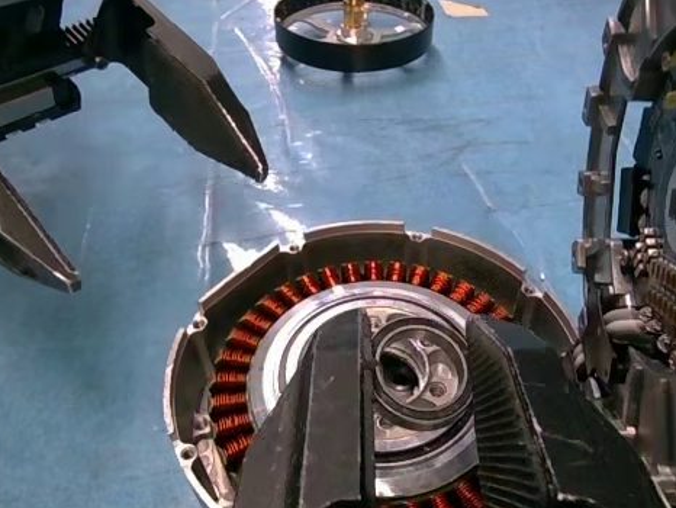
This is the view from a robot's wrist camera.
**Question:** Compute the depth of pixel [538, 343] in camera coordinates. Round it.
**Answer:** 3 in

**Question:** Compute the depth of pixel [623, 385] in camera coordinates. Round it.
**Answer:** 4 in

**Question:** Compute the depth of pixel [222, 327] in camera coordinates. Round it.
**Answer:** 6 in

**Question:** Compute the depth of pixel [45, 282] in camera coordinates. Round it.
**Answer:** 5 in

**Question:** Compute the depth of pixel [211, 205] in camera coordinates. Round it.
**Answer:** 9 in

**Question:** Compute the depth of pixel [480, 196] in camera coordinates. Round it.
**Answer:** 9 in

